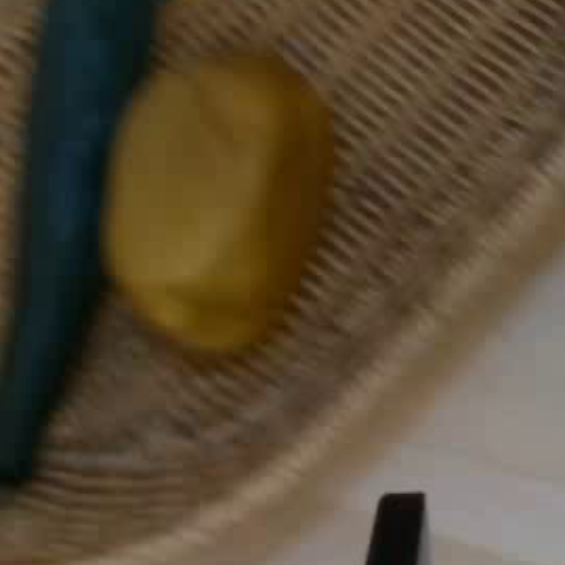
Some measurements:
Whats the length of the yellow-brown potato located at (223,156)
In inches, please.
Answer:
Approx. 3.4 in.
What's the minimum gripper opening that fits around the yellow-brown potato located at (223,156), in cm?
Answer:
Approx. 6.1 cm.
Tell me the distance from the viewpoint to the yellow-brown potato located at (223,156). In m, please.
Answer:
Approx. 0.353 m.
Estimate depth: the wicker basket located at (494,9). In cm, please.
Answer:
Approx. 41.0 cm.
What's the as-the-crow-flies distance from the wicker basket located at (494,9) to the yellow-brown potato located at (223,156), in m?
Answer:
Approx. 0.110 m.
